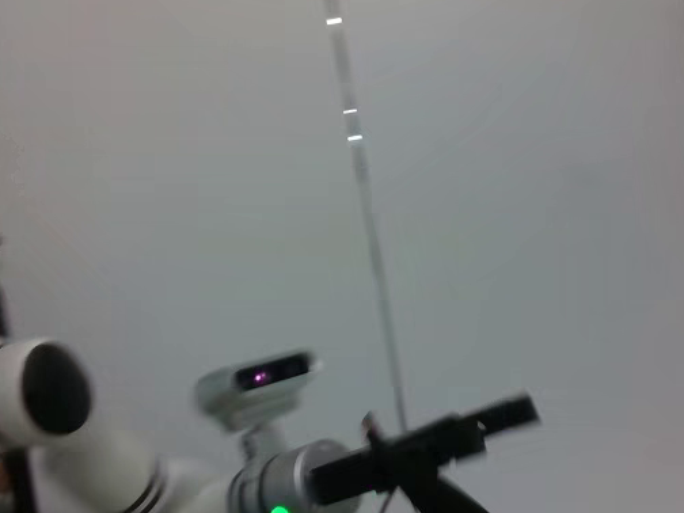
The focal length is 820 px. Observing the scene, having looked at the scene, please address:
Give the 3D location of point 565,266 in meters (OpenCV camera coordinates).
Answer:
(0.242, 0.011, 0.882)

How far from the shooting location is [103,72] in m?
0.906

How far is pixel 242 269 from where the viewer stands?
89.2 centimetres

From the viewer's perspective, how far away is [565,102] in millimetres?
886

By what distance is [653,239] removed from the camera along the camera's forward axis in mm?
881

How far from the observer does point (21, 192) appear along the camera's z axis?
90.4cm

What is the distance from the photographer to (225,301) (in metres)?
0.892

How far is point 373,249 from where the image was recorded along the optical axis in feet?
2.914

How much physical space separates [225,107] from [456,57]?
0.254 metres

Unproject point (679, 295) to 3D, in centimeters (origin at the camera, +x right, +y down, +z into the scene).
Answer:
(36.5, 4.2, 87.9)

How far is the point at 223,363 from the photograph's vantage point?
0.891m

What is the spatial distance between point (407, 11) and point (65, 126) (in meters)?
0.386

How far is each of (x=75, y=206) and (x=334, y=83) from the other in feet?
1.011

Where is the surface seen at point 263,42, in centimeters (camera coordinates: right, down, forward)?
(-8.3, -22.9, 89.6)

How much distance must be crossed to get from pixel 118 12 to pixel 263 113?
0.188 m

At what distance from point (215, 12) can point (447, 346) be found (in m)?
0.437

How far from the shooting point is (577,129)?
88.5 centimetres

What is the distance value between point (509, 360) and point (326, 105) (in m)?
0.340
